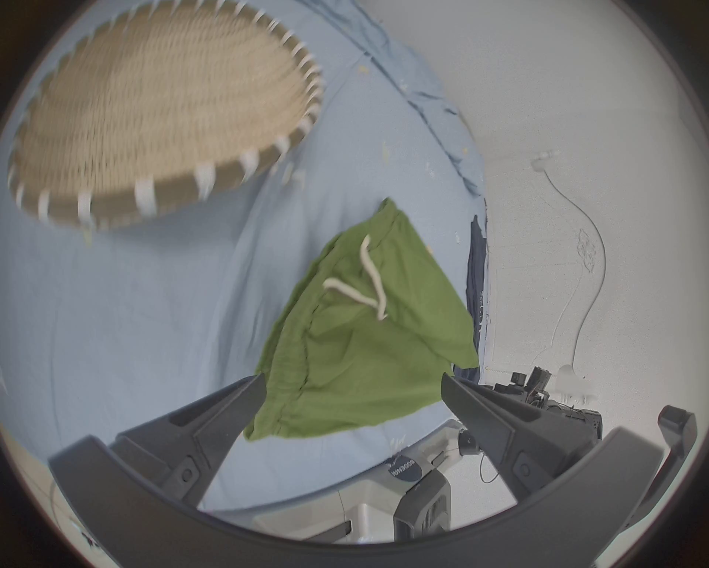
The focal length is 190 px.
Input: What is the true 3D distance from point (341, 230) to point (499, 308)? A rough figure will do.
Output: 100 centimeters
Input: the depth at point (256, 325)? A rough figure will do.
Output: 16 centimeters
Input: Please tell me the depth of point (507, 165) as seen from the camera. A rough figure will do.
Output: 95 centimeters
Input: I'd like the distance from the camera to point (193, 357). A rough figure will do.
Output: 12 centimeters
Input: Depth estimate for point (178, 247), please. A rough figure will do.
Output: 12 centimeters
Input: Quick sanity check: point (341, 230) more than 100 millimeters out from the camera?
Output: yep
